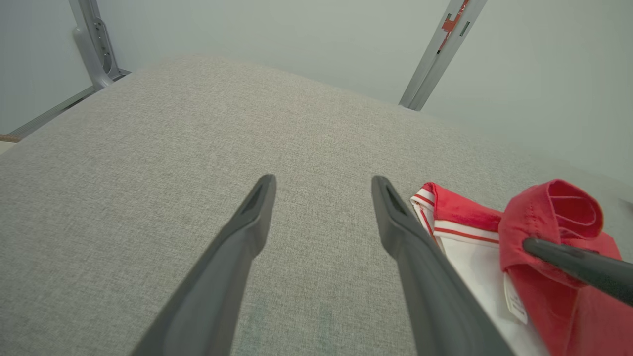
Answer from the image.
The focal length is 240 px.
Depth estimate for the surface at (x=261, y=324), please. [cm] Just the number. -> 16.5
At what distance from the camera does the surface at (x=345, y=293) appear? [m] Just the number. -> 0.188
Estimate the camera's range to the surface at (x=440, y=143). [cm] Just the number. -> 36.9
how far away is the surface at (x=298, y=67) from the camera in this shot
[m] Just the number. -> 0.737
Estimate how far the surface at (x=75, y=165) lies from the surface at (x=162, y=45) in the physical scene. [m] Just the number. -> 0.729
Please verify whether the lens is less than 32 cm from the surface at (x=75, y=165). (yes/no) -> Yes.
